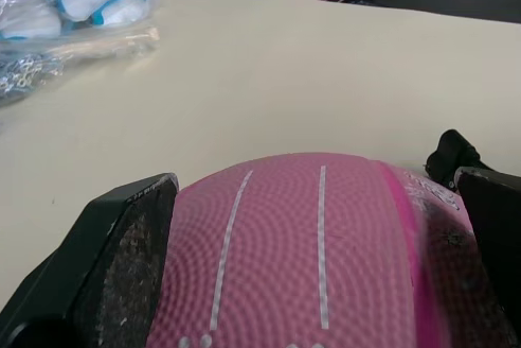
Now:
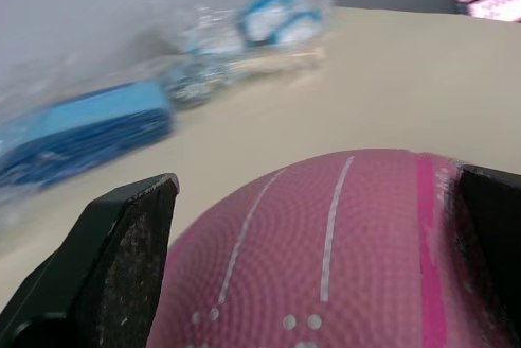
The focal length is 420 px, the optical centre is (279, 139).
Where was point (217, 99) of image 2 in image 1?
[41, 91]
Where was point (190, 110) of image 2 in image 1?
[6, 108]
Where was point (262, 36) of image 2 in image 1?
[83, 16]
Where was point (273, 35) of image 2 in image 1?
[97, 15]
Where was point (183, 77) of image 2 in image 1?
out of view
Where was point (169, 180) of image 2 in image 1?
on the gripper
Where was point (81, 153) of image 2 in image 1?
out of view
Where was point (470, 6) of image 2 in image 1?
out of view
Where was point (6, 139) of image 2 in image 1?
out of view
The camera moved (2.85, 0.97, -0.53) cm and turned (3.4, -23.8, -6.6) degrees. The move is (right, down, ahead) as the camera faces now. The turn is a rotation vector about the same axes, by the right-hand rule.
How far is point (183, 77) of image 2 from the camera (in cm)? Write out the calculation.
Match in image 1: out of view, so can't triangulate
Depth by eye ≈ 53.4 cm
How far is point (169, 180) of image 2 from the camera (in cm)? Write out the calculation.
Match in image 1: it moves with the camera, so can't triangulate
Depth by eye ≈ 10.3 cm
